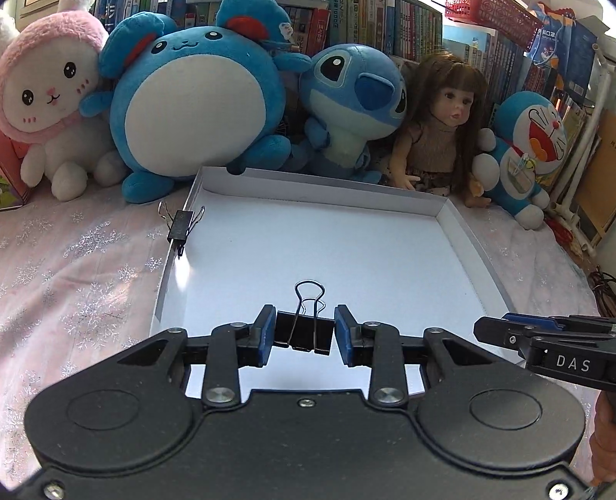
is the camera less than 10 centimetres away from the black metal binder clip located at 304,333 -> Nope
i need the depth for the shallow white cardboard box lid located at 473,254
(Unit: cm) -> 28 centimetres
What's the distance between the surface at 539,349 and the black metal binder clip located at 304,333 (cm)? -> 13 centimetres
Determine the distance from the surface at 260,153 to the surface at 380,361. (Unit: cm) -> 26 centimetres
